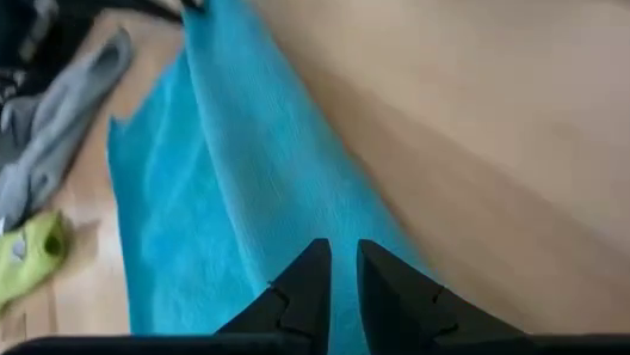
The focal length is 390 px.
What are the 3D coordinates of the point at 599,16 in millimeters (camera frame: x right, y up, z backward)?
(87, 49, -120)

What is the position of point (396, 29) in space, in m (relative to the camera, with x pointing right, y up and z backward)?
(0.035, 0.064, -0.169)

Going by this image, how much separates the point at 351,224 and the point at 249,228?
0.151ft

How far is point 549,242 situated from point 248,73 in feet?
0.520

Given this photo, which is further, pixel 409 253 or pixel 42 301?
pixel 42 301

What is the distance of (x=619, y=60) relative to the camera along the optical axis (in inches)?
4.44

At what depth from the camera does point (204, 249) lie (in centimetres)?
19.2

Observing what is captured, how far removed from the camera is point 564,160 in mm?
112

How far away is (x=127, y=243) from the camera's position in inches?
9.09

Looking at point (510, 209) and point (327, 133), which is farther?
point (327, 133)

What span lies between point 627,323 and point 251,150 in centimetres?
14.7

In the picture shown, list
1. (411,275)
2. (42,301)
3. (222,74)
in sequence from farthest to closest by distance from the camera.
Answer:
1. (42,301)
2. (222,74)
3. (411,275)

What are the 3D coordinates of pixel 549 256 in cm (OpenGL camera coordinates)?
(6.5, -2.2, -10.7)

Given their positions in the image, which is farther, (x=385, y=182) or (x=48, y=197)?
(x=48, y=197)

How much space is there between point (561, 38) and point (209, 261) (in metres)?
0.168

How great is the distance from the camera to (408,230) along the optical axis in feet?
0.441

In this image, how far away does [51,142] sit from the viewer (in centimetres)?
34.4

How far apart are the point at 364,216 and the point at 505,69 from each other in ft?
0.228

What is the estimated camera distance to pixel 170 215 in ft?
0.711

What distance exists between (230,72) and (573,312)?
185mm

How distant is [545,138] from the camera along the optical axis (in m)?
0.118

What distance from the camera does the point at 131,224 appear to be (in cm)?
23.6

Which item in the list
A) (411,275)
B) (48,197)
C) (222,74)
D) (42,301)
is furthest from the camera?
(48,197)
